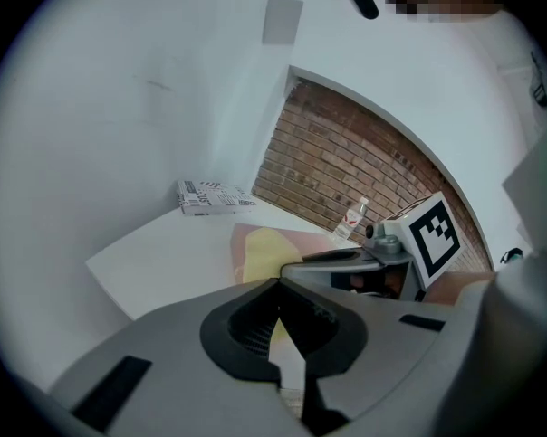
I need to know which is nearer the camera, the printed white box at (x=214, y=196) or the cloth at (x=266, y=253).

The cloth.

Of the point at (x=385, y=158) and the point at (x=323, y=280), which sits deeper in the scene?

The point at (x=385, y=158).

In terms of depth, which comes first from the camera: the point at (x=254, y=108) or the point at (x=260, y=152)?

The point at (x=254, y=108).

